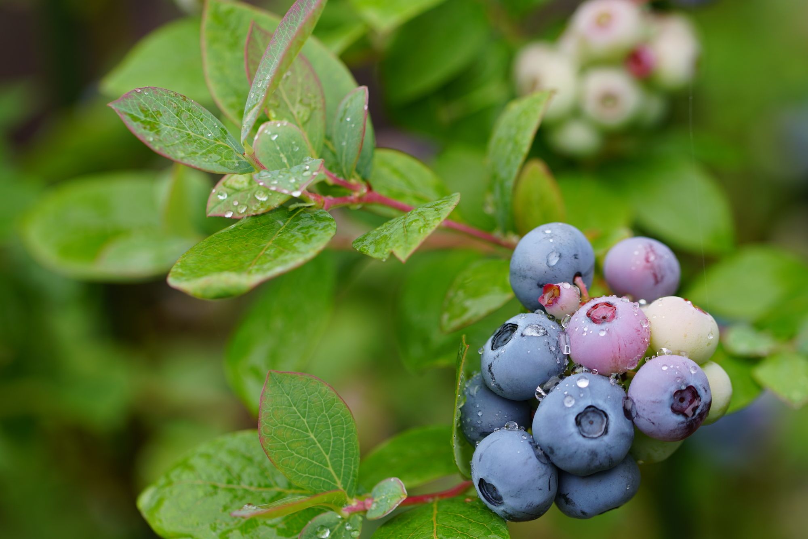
Depth to the leaf with red edge seen at column 180, row 130, please. (in cm) Digits only. 14.7
Depth to the green leaf seen at column 106, row 227, please. (in cm) Digits only. 23.4
Depth to the red stem seen at column 413, row 498, please. (in cm) Digits only. 15.9
